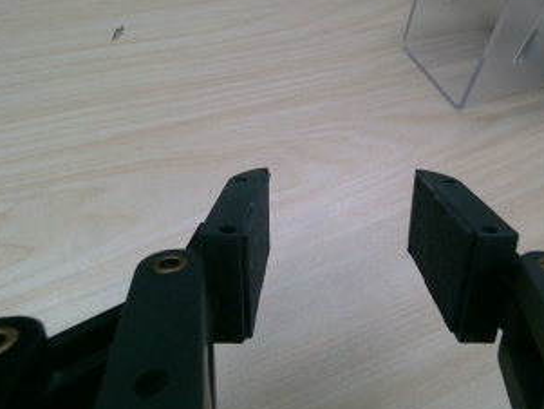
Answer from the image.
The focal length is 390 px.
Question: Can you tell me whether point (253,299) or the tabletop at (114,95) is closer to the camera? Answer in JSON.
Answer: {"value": "point (253,299)"}

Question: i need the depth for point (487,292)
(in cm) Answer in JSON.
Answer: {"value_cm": 7.7}

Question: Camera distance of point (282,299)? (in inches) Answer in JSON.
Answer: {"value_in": 6.2}

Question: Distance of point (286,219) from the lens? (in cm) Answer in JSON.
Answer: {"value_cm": 17.7}

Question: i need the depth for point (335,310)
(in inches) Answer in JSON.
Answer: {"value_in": 6.0}

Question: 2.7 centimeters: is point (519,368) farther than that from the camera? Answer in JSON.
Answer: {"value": true}

